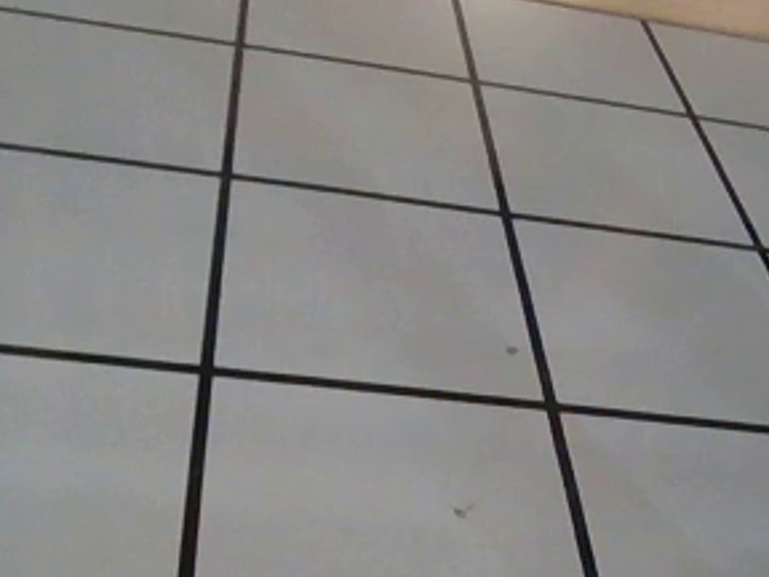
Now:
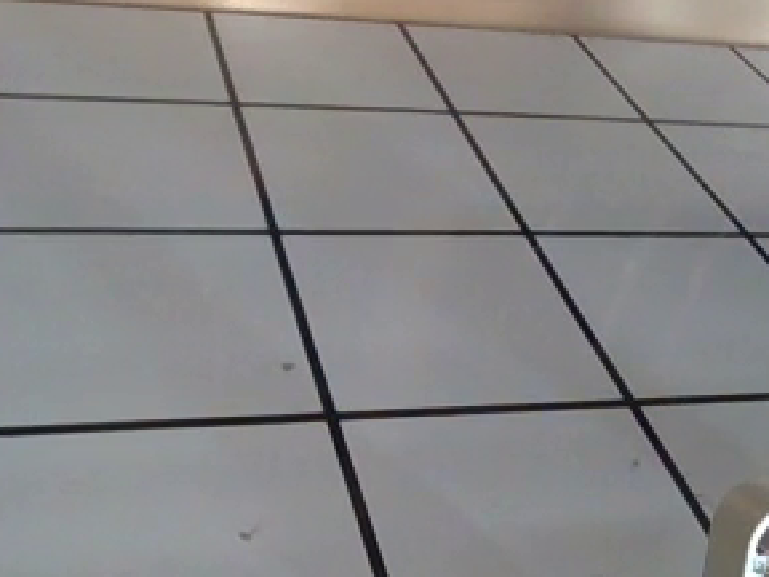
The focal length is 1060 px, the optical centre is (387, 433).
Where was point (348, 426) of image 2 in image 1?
[567, 419]
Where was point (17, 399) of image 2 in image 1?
[247, 344]
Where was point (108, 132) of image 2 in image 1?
[350, 95]
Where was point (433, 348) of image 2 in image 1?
[658, 353]
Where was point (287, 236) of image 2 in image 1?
[518, 220]
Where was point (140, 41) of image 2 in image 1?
[386, 9]
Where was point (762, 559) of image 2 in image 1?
out of view
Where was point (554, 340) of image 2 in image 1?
out of view
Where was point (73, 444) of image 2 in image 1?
[299, 396]
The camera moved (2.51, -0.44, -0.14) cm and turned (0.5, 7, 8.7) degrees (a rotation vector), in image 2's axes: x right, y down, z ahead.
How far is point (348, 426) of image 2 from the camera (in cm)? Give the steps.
Match in image 1: (567, 419)
Lens distortion: small
Corrected for the turn = (567, 419) rotated by (-0.5, -7, -8.7) degrees = (433, 411)
Parallax in x = 433 - 348 = 85 px
Pixels from centre = 433 - 387 = 46 px
Depth = (focal length * move right - pixels from centre * move ahead) / parallax = (1060 * 2.51 - 46 * (-0.14)) / 85 = (2660.6 - (-6.44)) / 85 = 2667.04 / 85 = 31.4 cm
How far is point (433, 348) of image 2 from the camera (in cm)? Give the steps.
Match in image 1: (658, 353)
Lens distortion: small
Corrected for the turn = (658, 353) rotated by (-0.5, -7, -8.7) degrees = (510, 335)
Parallax in x = 510 - 433 = 77 px
Pixels from centre = 510 - 387 = 123 px
Depth = (focal length * move right - pixels from centre * move ahead) / parallax = (1060 * 2.51 - 123 * (-0.14)) / 77 = (2660.6 - (-17.22)) / 77 = 2677.82 / 77 = 34.8 cm
